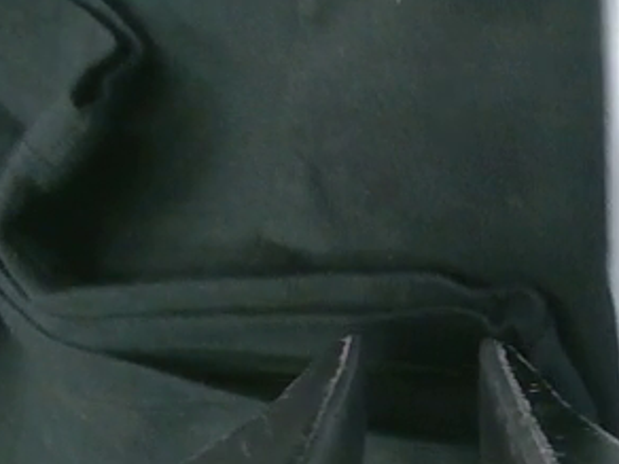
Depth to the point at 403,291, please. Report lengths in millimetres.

roughly 151 millimetres

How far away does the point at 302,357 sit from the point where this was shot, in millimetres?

roughly 168 millimetres

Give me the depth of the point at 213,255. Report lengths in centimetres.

roughly 18.6 centimetres

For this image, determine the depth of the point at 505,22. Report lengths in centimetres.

roughly 13.3 centimetres

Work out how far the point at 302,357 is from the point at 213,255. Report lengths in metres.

roughly 0.033 metres

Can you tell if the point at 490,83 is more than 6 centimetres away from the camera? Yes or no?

yes

